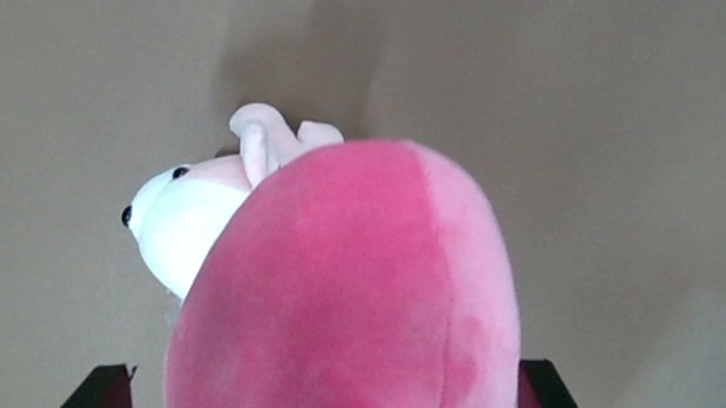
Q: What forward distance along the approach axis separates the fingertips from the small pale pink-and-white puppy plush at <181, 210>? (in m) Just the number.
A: 0.239
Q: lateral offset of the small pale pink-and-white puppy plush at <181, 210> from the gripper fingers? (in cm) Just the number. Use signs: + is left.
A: +10.1
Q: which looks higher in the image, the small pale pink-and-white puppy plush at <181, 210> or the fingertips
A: the small pale pink-and-white puppy plush at <181, 210>
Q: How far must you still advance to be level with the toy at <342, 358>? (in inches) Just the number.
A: 0.4
